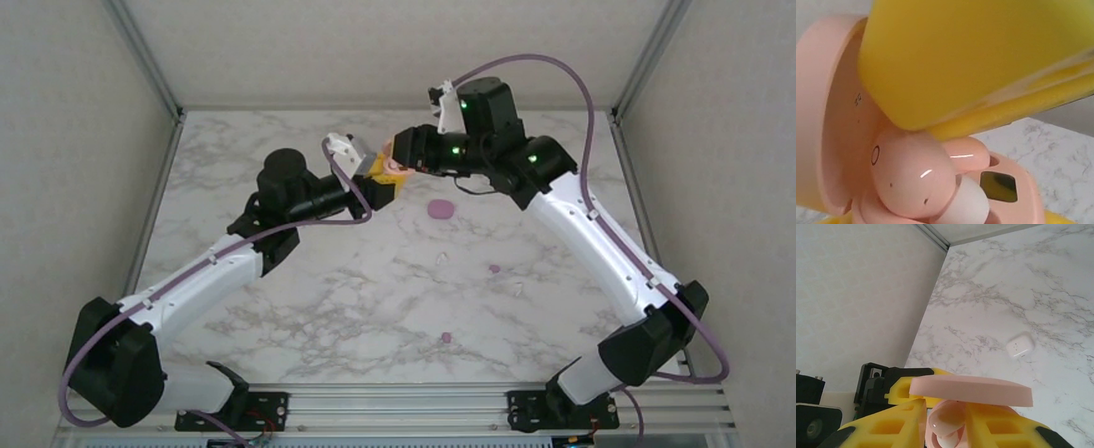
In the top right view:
Measured from the camera, the salmon-pink earbud at (919,174) is 6.9 centimetres away.
Seen from the camera, the spot at (826,138) lies at a depth of 7.0 centimetres.
The distance from the camera to the spot at (841,209) comes out to 7.7 centimetres.
